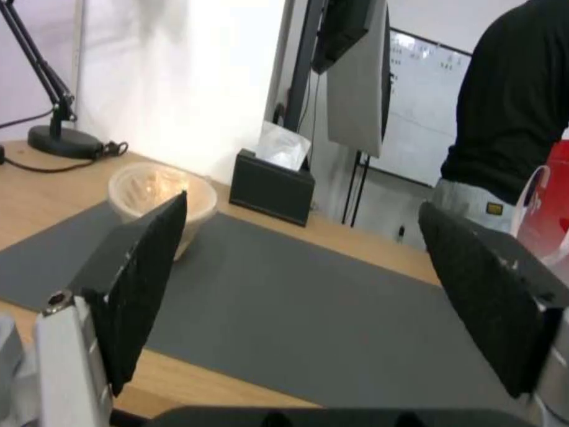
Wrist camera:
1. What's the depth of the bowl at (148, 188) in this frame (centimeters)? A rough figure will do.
Estimated at 48 centimeters.
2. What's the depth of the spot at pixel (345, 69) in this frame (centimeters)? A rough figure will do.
Estimated at 182 centimeters.
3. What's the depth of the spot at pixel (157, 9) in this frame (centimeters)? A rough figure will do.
Estimated at 79 centimeters.
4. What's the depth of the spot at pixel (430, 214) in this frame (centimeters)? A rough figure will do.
Estimated at 12 centimeters.
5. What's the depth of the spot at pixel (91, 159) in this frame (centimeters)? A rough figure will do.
Estimated at 67 centimeters.
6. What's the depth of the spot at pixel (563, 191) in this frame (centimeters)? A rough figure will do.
Estimated at 47 centimeters.
